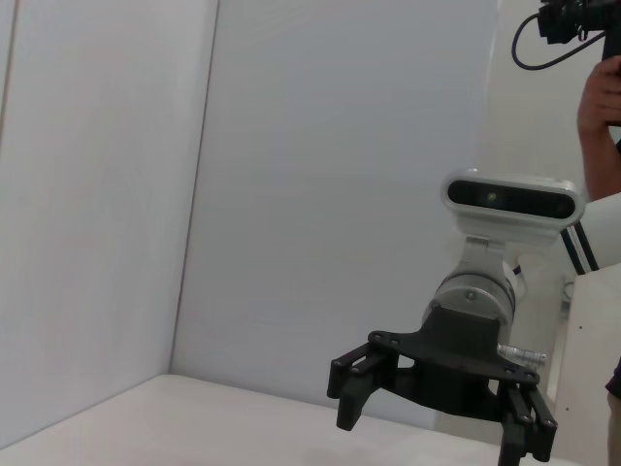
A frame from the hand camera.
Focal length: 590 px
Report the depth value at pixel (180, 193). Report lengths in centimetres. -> 82.0 cm
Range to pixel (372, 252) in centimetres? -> 79.3 cm
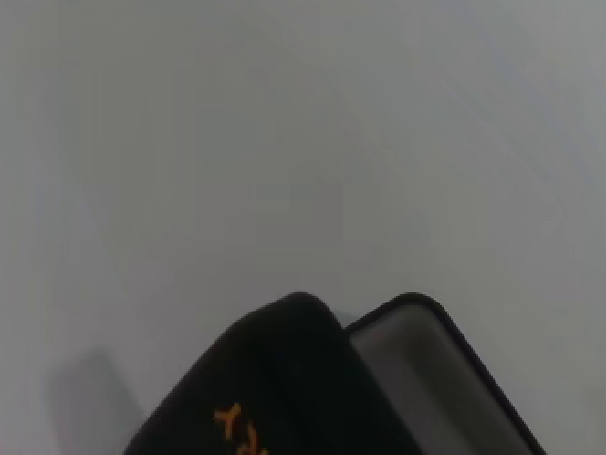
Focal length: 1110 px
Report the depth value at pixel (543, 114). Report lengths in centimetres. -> 37.9 cm
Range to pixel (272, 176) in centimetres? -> 34.0 cm
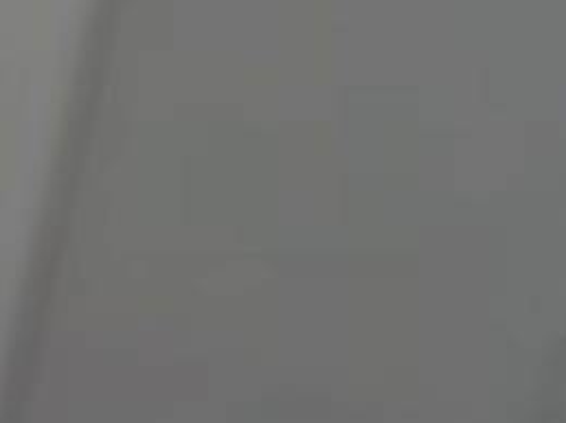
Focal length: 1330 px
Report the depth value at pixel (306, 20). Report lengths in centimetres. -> 80.6 cm
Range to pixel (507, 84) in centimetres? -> 78.6 cm
